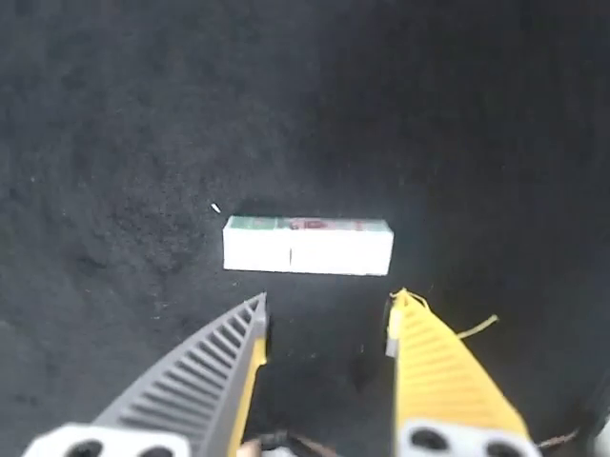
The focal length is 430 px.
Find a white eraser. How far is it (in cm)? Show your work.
Pixel: (307, 246)
Edge pixels: (307, 273), (308, 217)
Size in the image = sqrt((308 - 307)**2 + (273 - 217)**2) = 56 px
True size ~ 3.0 cm
Depth = focal length * true size / size in the image = 430 * 3.0 / 56 = 23.0 cm
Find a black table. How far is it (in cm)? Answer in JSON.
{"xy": [115, 115], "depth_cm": 21.3}
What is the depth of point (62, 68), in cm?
20.3
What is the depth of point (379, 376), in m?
0.280
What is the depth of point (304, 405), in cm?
29.0
